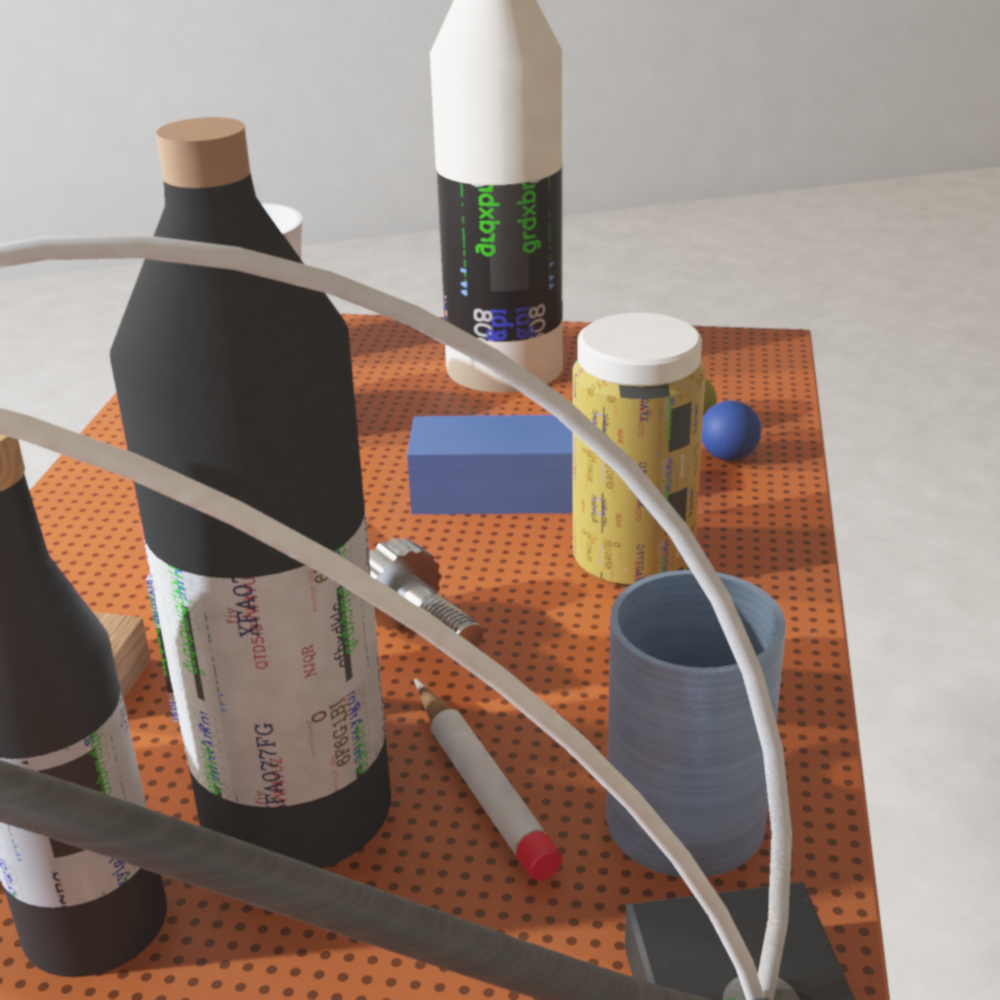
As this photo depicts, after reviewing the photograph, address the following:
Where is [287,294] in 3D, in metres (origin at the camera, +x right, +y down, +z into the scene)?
(-0.075, -0.072, 0.473)

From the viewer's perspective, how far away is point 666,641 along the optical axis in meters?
0.592

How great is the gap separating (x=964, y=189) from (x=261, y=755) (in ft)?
11.194

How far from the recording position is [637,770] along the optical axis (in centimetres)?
55.6

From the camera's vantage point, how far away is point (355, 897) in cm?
31.4

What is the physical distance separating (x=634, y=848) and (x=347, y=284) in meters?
0.294

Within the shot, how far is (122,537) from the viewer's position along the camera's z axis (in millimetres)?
822

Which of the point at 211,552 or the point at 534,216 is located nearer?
the point at 211,552

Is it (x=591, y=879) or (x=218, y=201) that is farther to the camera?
(x=591, y=879)

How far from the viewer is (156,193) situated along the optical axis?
3168 mm

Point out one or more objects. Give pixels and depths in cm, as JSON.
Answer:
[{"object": "block", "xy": [490, 465], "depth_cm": 81.7}, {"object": "mug", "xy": [689, 719], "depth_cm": 53.0}]

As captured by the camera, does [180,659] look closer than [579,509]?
Yes

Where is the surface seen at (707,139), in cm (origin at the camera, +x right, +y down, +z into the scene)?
(53.4, -92.8, 345.5)

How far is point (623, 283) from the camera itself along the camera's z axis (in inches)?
120.00

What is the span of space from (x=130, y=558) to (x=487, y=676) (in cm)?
48.1

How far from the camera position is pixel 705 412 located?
0.901 metres

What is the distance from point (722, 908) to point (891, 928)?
43.80 inches

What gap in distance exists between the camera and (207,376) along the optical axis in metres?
0.462
